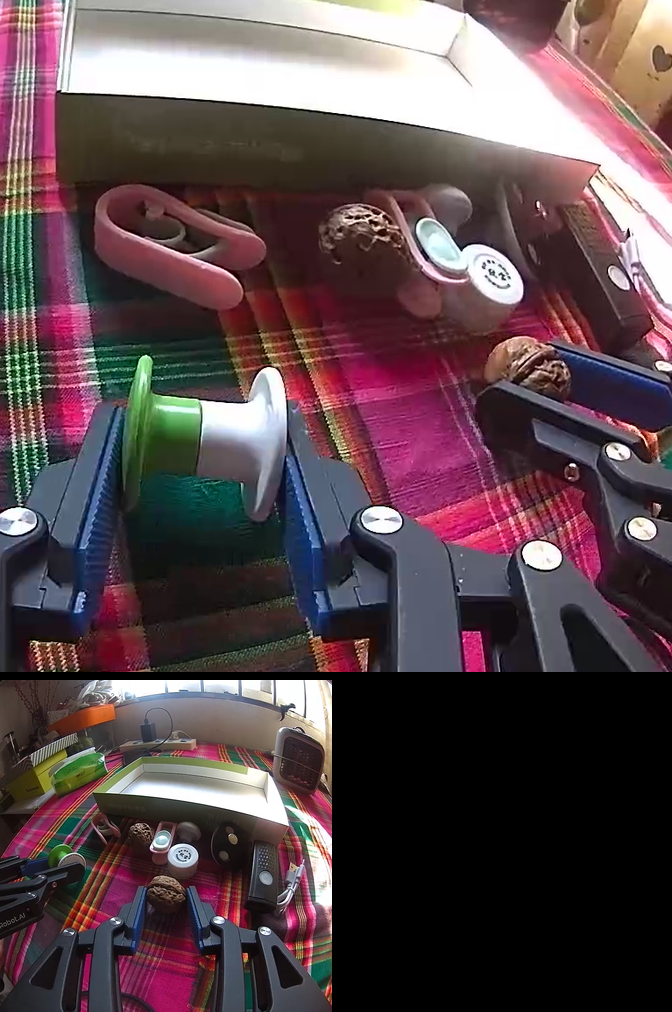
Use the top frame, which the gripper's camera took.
From the viewpoint of this photo, the green-and-white spool at x=207, y=436 is 103 millimetres away.
The scene depth at point x=66, y=315 is 134 millimetres.
Measured point to point, the green-and-white spool at x=207, y=436 and the walnut at x=530, y=371 are 100 millimetres apart.
The range from the camera to the walnut at x=530, y=371 is 156 millimetres.
Straight-line distance, point x=377, y=70 to point x=608, y=13: 450 millimetres.
In this image, the depth of point x=377, y=70 is roughly 276 millimetres.
